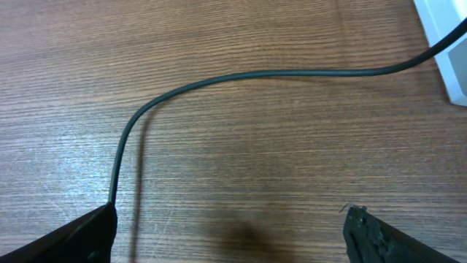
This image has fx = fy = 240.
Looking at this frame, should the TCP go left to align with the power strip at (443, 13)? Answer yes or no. No.
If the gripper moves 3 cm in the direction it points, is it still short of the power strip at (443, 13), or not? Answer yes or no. Yes.
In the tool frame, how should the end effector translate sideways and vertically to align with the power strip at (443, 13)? 12.3 cm right and 7.6 cm up.
